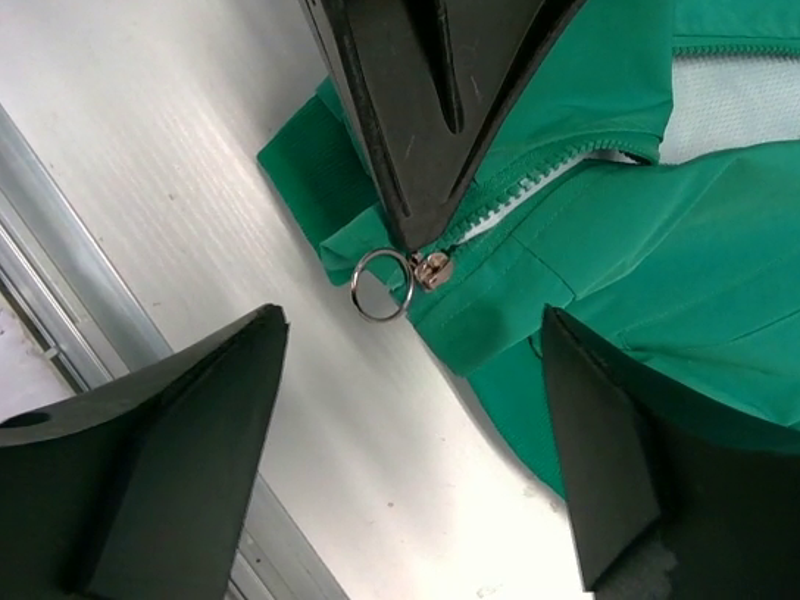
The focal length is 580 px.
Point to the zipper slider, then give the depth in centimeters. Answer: (433, 269), 16.6 centimeters
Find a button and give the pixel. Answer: Can't see any button.
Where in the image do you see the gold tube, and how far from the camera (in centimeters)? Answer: No gold tube in view.
